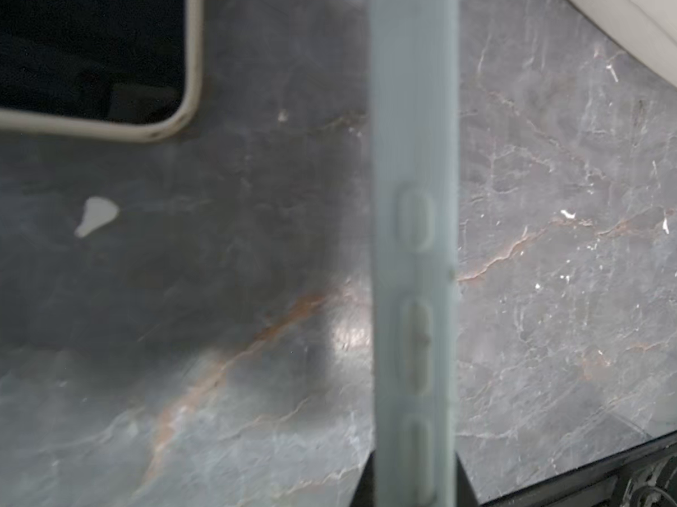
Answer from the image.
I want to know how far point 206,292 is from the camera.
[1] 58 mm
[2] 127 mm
[2] 127 mm
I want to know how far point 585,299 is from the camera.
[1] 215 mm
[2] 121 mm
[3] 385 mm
[1] 215 mm
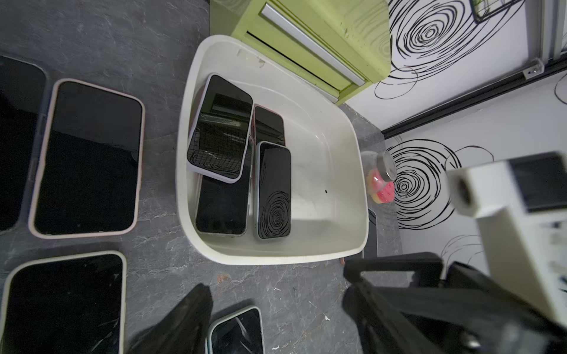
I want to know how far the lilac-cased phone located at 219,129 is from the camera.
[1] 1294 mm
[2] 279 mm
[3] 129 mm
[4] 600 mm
[2] 279 mm
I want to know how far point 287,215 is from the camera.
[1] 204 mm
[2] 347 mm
[2] 347 mm
